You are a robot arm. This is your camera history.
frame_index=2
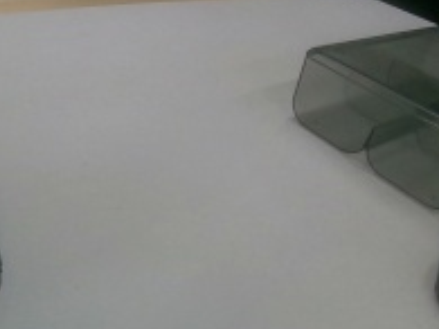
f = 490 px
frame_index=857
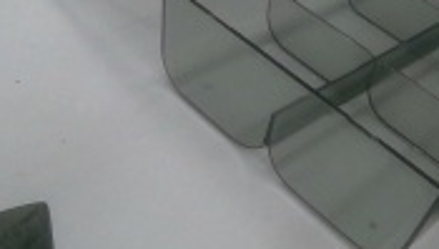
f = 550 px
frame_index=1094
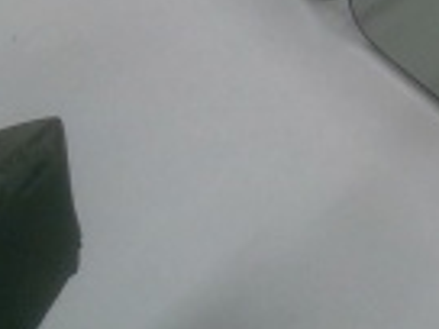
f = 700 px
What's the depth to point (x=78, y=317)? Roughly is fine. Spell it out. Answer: fourteen centimetres
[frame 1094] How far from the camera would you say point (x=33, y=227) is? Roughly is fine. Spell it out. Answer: nine centimetres
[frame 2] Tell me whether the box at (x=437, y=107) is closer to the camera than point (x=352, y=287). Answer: nope
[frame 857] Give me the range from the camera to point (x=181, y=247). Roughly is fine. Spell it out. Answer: seventeen centimetres
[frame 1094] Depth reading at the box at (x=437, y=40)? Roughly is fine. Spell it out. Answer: sixteen centimetres
